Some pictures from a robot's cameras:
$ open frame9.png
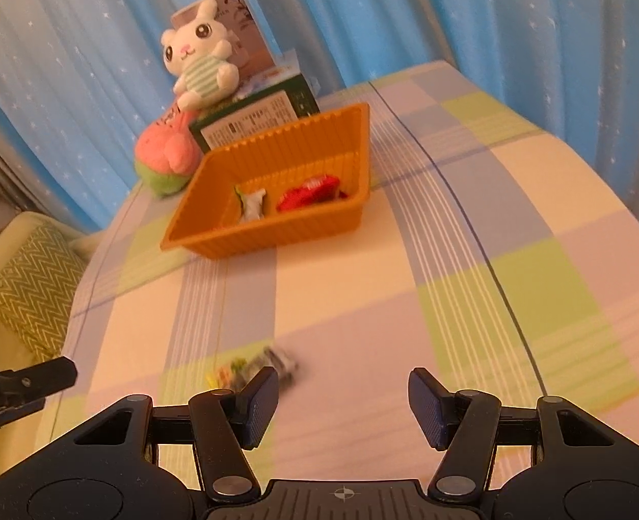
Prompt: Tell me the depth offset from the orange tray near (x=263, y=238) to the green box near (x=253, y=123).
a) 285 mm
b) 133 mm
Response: b)

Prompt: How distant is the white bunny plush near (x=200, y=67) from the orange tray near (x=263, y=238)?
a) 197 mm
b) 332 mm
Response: b)

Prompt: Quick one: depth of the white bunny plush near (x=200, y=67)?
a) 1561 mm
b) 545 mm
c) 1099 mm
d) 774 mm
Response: b)

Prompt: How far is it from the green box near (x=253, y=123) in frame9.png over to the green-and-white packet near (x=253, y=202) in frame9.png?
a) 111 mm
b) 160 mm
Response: b)

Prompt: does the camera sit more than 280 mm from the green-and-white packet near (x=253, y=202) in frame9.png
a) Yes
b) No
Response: a)

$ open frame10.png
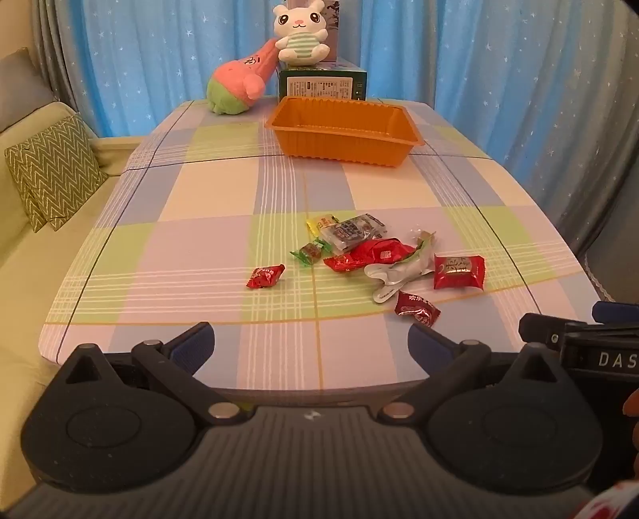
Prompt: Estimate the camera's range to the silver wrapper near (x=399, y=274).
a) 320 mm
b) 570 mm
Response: a)

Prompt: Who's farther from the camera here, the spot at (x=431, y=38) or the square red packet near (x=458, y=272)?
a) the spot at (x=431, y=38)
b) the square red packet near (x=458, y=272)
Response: a)

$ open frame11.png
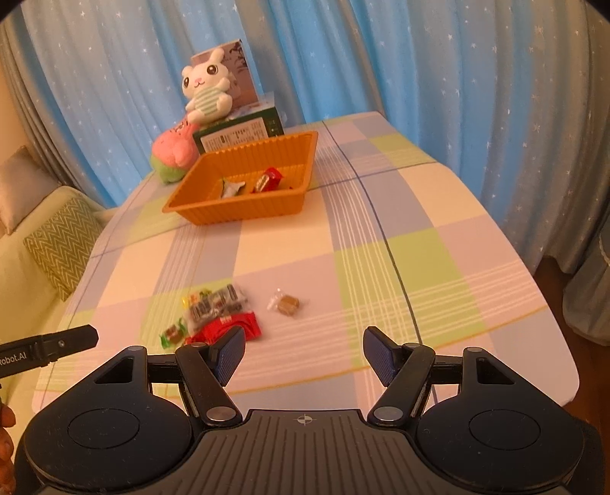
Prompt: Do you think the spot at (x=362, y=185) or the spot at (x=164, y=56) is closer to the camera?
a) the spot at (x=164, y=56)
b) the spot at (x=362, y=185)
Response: b)

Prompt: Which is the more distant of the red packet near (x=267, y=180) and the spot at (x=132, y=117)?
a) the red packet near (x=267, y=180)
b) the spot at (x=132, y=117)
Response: b)

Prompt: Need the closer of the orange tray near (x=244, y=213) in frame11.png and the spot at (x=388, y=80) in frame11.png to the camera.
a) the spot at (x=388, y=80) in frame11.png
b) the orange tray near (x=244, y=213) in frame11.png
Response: b)

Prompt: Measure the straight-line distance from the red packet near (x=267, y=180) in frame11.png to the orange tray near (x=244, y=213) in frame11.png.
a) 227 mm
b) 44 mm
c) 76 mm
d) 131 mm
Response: c)

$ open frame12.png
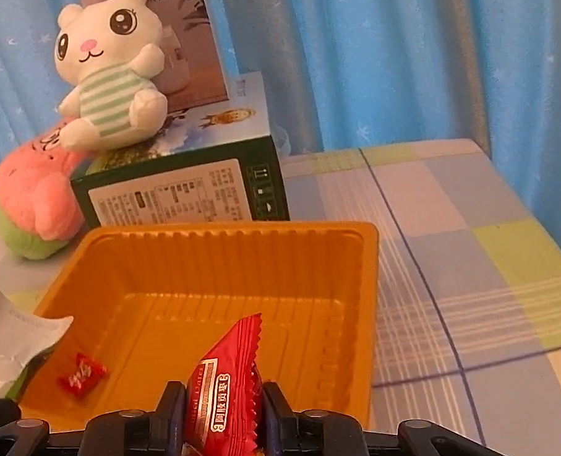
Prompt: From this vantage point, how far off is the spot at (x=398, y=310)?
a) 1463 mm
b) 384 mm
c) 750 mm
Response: b)

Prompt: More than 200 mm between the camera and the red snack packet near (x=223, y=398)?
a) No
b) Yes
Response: a)

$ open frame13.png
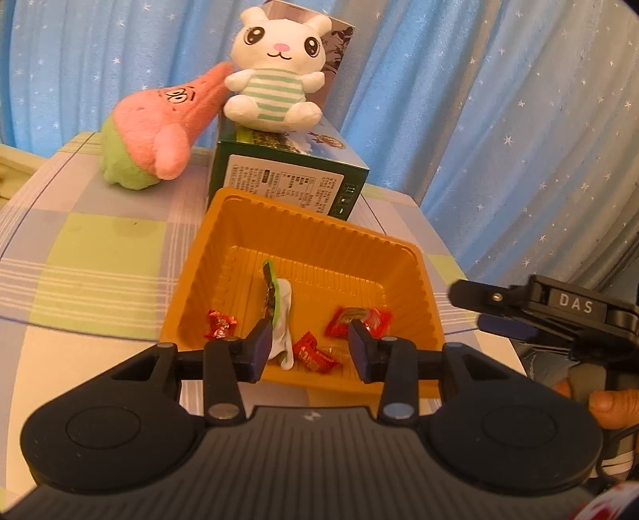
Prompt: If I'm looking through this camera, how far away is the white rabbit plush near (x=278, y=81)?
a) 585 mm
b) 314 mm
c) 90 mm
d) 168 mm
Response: b)

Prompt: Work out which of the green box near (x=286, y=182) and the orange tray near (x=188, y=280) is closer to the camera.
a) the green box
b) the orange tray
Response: b)

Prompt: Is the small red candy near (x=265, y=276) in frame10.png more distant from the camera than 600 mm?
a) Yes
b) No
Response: b)

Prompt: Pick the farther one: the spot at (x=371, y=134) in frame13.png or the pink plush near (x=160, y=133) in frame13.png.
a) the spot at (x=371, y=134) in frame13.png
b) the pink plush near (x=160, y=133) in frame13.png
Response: a)

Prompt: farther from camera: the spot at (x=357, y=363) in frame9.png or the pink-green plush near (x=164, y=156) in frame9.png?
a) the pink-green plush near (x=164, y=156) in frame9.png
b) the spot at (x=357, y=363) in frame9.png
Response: a)

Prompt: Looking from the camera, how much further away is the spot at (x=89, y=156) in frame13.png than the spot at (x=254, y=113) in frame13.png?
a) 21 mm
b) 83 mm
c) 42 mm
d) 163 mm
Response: b)

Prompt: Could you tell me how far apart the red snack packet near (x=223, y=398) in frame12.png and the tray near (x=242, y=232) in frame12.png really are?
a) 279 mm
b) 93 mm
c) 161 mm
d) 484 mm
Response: a)

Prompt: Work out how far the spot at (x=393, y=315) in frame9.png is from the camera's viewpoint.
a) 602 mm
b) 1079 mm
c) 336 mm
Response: c)

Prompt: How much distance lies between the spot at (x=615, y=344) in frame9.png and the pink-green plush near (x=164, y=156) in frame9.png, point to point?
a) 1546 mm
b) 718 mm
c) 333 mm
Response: b)

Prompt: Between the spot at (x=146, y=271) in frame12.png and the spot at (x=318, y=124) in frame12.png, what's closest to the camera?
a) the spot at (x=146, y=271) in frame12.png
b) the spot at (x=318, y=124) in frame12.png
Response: a)

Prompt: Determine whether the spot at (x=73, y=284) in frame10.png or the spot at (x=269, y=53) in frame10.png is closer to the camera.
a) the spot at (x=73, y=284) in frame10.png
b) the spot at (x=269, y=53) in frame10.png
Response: a)

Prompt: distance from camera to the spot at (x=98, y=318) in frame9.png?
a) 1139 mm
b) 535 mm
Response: b)

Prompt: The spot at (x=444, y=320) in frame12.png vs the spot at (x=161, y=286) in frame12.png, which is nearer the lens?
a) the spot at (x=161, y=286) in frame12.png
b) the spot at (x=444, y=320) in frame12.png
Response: b)

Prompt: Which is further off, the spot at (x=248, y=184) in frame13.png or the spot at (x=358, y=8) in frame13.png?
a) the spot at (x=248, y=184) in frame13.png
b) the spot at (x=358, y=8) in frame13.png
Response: b)

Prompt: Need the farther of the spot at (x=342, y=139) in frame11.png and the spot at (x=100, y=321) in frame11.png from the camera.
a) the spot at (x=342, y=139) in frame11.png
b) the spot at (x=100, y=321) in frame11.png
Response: a)

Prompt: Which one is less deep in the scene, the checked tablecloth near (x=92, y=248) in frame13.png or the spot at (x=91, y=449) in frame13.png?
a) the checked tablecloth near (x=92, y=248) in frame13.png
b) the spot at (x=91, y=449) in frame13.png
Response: b)

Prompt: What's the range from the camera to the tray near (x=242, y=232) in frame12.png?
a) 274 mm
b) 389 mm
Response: b)

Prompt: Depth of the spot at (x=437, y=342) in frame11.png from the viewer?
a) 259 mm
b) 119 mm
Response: a)

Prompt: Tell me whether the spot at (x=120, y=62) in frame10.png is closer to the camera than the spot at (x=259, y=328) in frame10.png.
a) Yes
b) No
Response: b)

